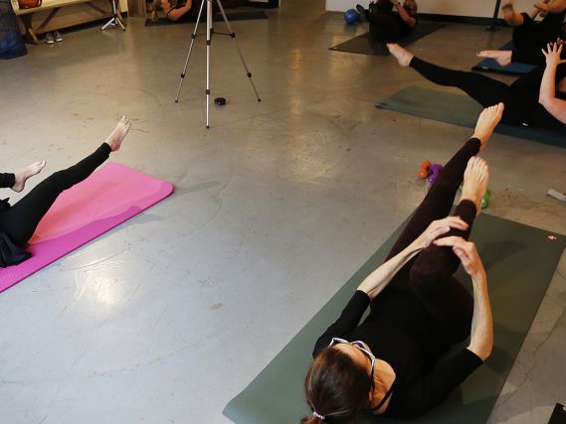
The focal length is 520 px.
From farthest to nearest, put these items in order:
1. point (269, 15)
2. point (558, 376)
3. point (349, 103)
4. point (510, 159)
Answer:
point (269, 15) → point (349, 103) → point (510, 159) → point (558, 376)

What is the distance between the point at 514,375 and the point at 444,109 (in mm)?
2863

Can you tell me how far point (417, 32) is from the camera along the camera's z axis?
690cm

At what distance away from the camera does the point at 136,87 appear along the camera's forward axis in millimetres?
5245

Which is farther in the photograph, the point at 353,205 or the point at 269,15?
the point at 269,15

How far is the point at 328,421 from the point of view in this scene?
1.53 m

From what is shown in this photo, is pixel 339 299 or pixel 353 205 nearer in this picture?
pixel 339 299

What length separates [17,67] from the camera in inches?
238

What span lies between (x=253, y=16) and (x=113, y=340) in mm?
6781

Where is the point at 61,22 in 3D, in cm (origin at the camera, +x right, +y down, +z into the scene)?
(-340, -290, 753)

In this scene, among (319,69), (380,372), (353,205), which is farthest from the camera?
(319,69)

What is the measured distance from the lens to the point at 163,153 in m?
3.88

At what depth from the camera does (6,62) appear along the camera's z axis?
6.25 m

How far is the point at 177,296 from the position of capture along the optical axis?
98.2 inches

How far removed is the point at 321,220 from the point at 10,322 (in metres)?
1.78

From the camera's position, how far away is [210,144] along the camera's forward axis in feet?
13.2

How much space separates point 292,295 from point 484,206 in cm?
143

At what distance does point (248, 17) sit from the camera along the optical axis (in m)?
7.96

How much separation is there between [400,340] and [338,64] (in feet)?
14.7

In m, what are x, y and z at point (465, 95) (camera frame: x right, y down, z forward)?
(1.56, -1.02, 4.90)

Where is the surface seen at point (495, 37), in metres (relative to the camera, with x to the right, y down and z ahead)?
(2.44, -2.06, 6.63)

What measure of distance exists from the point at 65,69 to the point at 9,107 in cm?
136

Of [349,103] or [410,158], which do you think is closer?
[410,158]
